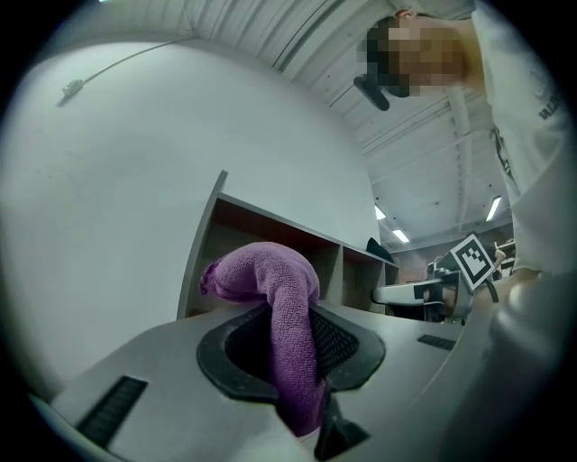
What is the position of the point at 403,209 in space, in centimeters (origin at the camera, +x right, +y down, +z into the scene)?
(253.5, -46.4, 245.4)

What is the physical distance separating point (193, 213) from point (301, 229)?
0.259m

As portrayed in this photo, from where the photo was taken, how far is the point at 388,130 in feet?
3.818

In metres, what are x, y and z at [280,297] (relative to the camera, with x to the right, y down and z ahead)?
(-0.005, 0.043, 0.083)

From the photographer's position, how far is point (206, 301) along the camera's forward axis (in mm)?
253

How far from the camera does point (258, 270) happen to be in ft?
0.320

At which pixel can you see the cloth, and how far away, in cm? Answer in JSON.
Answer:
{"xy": [279, 290], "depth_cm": 8.5}

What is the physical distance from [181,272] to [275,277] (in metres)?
0.278

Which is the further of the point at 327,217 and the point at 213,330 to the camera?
the point at 327,217

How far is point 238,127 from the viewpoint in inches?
16.45

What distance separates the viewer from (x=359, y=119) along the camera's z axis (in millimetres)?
1176

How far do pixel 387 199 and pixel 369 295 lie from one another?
8.424 feet

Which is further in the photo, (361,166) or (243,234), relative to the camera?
(361,166)

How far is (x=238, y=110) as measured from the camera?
43.7 cm

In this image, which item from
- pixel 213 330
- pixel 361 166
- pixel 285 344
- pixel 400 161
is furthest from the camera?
pixel 400 161

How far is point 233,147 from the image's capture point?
0.389m

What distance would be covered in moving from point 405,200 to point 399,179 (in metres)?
0.719

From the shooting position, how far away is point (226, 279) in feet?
0.319
